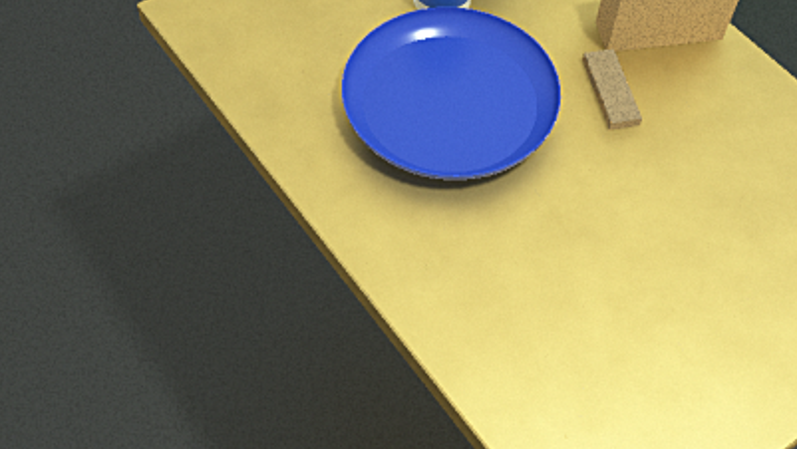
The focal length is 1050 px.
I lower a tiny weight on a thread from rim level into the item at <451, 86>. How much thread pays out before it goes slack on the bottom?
2.2cm.
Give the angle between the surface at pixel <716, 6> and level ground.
90°.
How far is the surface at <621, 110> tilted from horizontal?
2°.
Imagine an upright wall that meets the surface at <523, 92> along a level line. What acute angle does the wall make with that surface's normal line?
1°.
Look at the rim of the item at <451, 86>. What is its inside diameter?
21.2cm.
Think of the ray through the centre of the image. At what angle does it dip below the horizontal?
57°.
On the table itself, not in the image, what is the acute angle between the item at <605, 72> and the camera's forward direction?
13°.
